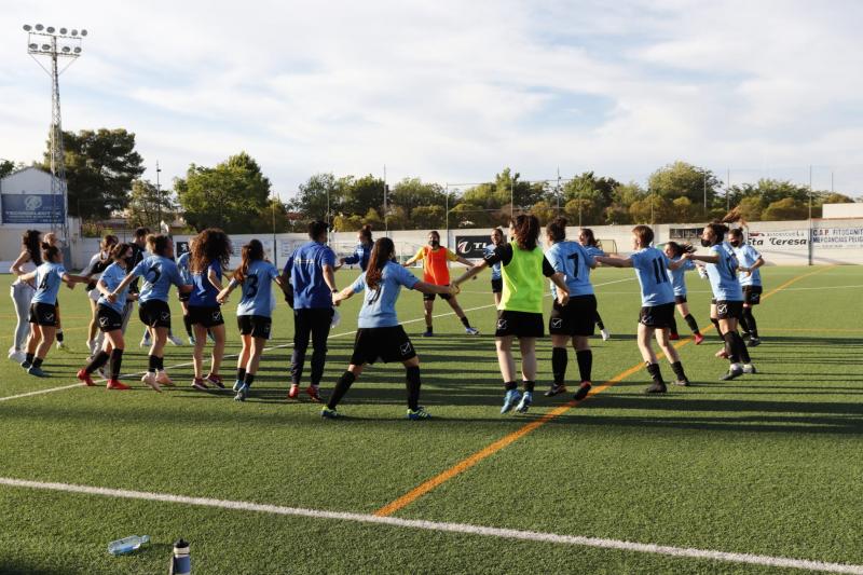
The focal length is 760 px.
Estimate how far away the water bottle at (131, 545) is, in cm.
392.5
